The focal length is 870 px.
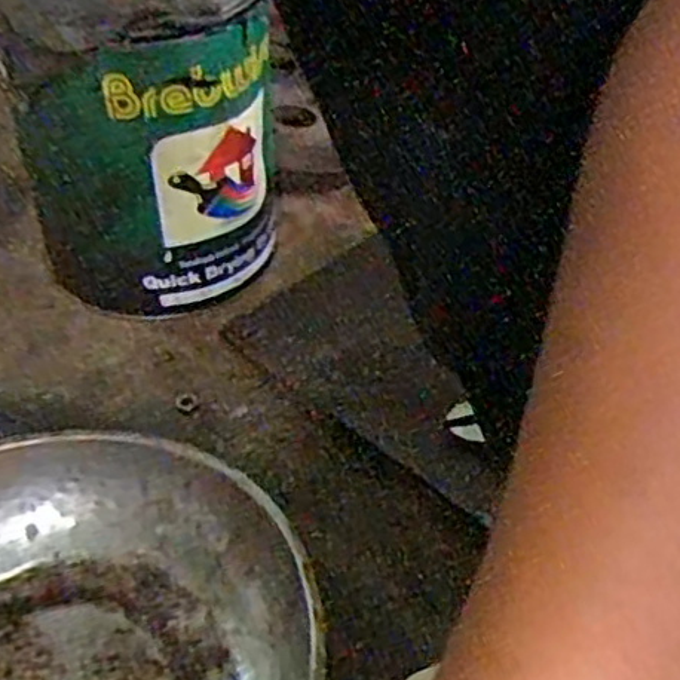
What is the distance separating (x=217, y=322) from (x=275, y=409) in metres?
0.10

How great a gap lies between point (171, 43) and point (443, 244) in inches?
8.33

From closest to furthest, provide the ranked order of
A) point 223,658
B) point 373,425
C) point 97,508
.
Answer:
point 223,658 → point 97,508 → point 373,425

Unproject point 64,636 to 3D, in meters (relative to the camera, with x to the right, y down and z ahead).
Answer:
(-0.138, 0.150, 0.472)

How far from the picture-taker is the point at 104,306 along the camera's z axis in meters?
0.65

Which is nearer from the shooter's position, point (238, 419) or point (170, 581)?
point (170, 581)

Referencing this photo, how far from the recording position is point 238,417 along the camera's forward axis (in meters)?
0.58

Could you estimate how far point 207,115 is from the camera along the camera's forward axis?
1.815 feet

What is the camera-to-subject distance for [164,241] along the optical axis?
600mm

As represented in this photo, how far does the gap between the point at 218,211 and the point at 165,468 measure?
0.19m

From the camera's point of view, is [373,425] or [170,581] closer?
[170,581]

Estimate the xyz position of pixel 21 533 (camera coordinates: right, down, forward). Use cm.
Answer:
(-16.8, 10.3, 49.8)

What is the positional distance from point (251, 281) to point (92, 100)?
187 millimetres

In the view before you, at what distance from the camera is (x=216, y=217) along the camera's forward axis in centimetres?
60.4

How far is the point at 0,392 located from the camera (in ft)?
1.98

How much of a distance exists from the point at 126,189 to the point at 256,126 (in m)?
0.09

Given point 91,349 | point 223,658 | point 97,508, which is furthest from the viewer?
point 91,349

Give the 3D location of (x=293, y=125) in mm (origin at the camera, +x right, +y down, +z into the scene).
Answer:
(-41, -199, 811)

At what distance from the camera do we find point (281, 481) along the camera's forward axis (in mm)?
538

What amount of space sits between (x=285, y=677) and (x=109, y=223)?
31.7 cm

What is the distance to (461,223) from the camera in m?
0.58

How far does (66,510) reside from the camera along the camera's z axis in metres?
0.50

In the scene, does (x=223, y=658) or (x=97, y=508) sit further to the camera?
(x=97, y=508)
